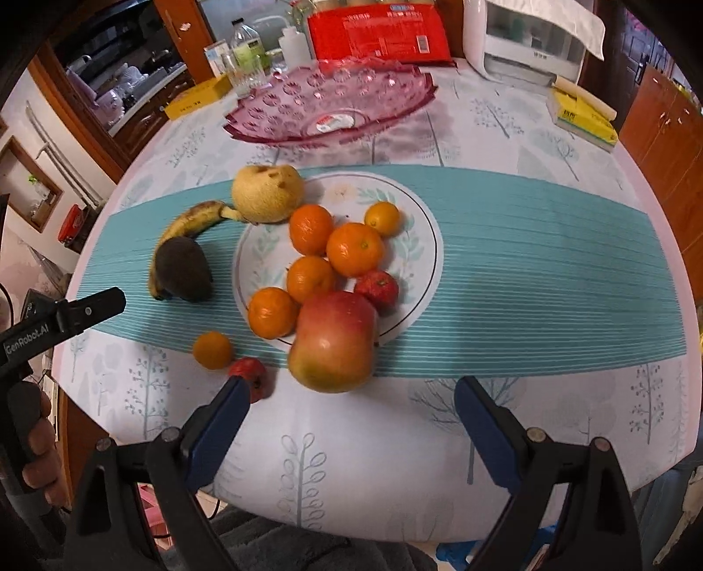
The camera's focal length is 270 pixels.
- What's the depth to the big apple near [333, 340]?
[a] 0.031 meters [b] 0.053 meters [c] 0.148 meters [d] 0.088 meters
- c
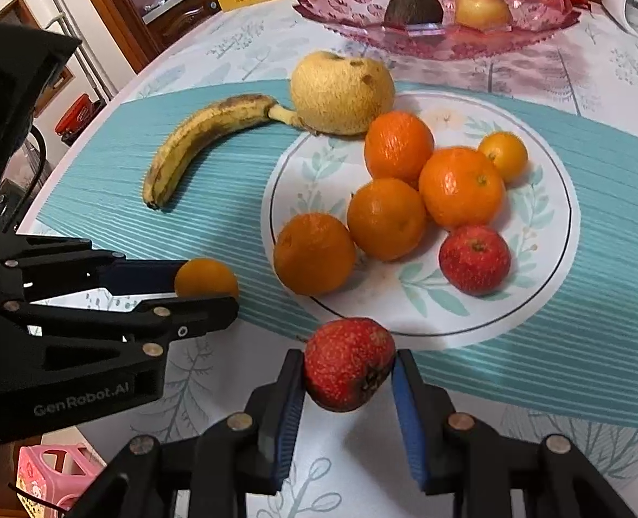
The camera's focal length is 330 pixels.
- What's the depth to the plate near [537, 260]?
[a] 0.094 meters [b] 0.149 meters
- b
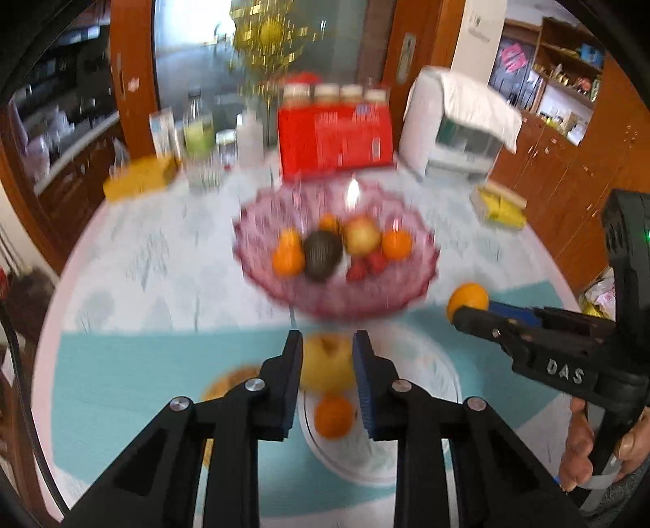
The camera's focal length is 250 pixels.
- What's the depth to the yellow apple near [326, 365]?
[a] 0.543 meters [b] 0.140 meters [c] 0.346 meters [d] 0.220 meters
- d
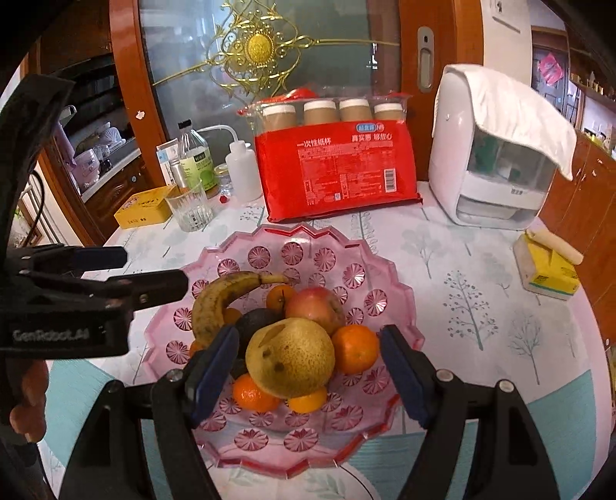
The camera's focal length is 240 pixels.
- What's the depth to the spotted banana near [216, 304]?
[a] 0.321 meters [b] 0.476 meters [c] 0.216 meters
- c
